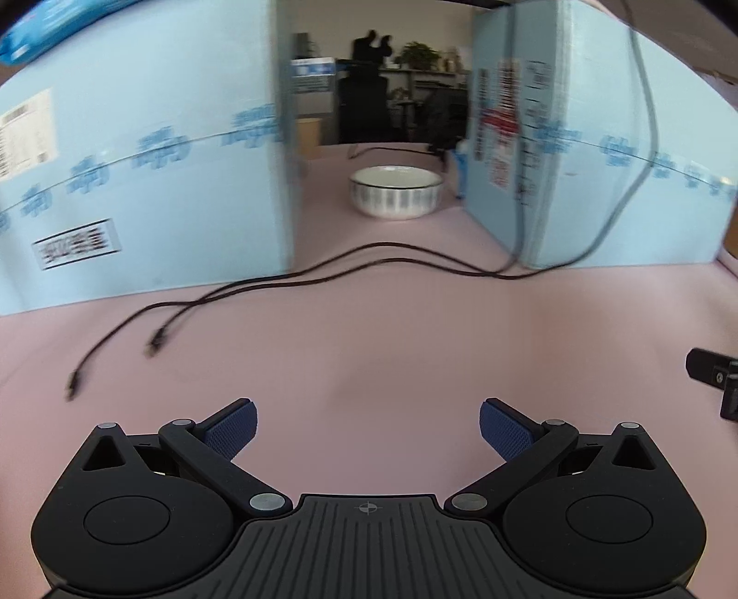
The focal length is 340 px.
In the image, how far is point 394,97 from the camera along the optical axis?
304.4cm

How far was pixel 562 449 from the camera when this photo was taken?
0.248 feet

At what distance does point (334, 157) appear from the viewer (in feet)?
2.320

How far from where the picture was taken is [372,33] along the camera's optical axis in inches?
108.04

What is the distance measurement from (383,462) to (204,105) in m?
0.275

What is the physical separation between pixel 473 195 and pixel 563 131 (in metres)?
0.187

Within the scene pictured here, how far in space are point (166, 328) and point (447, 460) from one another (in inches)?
9.26

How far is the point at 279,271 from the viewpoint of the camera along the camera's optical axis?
0.307 metres

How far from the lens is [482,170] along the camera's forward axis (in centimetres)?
37.4

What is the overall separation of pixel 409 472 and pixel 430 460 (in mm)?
14

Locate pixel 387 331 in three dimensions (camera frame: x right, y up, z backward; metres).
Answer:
(0.011, -0.010, -0.254)

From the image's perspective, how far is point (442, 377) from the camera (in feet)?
0.716

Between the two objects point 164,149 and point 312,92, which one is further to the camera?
point 312,92

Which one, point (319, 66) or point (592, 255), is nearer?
point (592, 255)

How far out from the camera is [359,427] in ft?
0.620

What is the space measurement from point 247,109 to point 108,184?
0.147 m

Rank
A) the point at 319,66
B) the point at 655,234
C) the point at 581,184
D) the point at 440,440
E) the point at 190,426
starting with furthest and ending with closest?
the point at 319,66 > the point at 655,234 > the point at 581,184 > the point at 440,440 > the point at 190,426

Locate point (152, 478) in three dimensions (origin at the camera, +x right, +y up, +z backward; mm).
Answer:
(-49, -36, -59)

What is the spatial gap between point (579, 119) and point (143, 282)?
43.9 centimetres

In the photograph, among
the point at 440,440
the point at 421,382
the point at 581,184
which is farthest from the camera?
the point at 581,184

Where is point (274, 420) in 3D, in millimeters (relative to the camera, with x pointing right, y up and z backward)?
(-57, -61, -191)

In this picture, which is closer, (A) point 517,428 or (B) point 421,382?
(A) point 517,428

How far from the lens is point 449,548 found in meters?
0.047
